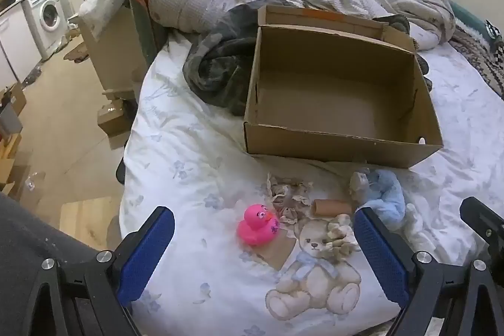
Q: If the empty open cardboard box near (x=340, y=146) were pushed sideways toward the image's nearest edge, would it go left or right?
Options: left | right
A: right
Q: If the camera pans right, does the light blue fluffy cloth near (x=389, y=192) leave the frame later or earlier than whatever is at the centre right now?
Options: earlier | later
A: later
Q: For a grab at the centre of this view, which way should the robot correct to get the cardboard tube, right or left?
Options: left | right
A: right
